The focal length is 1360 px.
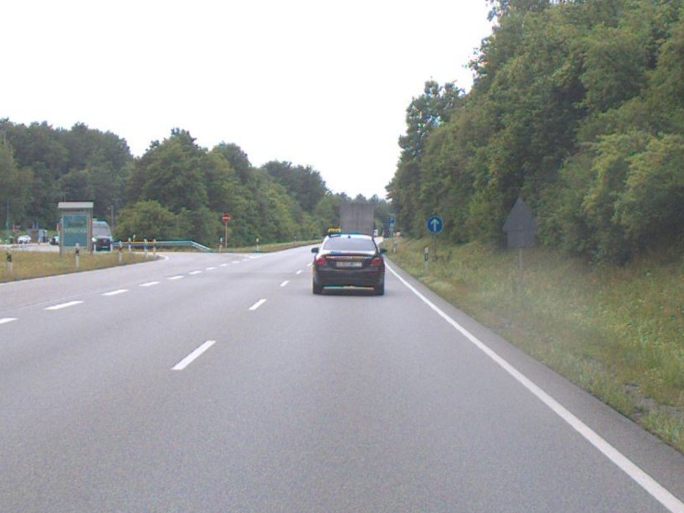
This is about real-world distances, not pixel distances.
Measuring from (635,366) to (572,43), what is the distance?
29.3 meters

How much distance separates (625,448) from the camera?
387 inches

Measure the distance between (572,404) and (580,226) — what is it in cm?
2556

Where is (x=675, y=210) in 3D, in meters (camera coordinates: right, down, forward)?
(7.24, -0.95, 29.27)

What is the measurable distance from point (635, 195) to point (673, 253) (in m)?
1.49

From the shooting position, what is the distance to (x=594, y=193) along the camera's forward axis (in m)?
33.9

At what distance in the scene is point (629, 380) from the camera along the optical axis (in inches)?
595

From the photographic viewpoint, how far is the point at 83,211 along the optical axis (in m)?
78.7

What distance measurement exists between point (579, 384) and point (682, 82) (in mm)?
19156

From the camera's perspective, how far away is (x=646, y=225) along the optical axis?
1199 inches

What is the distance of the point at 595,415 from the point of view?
1178 cm

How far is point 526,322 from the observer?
80.6ft

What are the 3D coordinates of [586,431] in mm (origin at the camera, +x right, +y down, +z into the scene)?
(1917, 1308, 10636)

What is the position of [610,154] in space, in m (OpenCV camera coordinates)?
(6.45, -2.33, 32.50)

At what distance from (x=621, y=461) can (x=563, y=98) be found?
122ft

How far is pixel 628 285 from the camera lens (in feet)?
97.1

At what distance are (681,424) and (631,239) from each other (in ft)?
76.7

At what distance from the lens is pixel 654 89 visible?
116 feet
